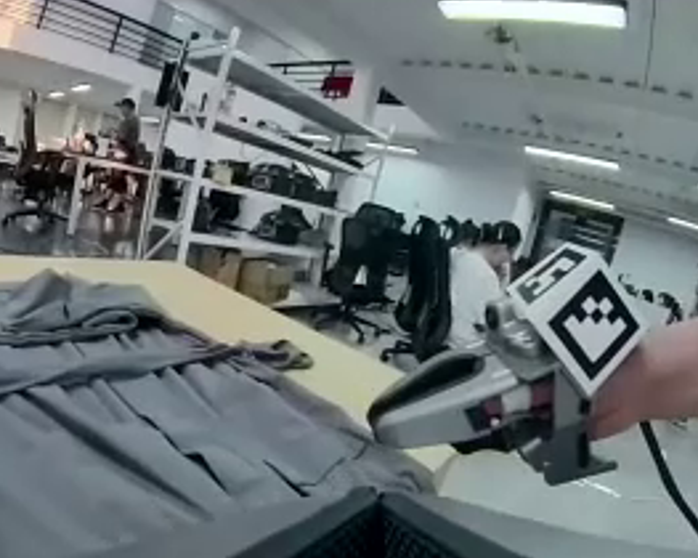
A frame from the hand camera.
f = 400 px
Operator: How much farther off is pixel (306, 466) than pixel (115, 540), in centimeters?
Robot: 15.1
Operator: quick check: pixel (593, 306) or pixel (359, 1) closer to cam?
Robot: pixel (593, 306)
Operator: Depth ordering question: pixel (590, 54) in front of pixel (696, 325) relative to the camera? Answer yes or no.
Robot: no
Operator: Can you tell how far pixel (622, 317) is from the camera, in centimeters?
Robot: 22.2
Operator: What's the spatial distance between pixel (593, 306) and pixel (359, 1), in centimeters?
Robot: 381.2
